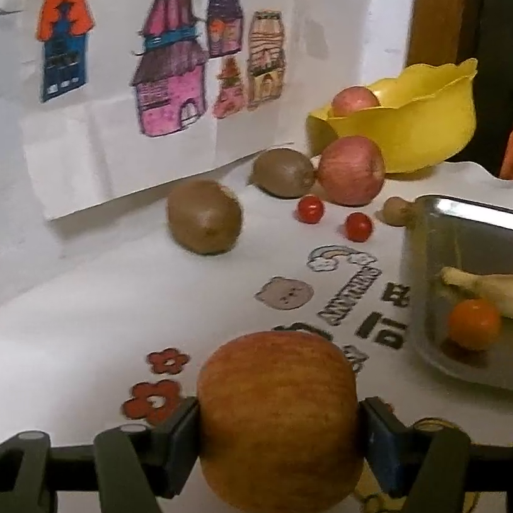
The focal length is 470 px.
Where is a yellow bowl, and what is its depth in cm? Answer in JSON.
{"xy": [422, 123], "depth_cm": 47.3}
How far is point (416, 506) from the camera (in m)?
0.069
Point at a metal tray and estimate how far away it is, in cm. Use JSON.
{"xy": [450, 230], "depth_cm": 43.6}
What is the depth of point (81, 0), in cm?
23.3
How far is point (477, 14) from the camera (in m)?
0.705
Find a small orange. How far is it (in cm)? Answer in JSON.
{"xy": [474, 322], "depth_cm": 26.1}
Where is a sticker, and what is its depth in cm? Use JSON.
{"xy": [282, 293], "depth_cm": 31.1}
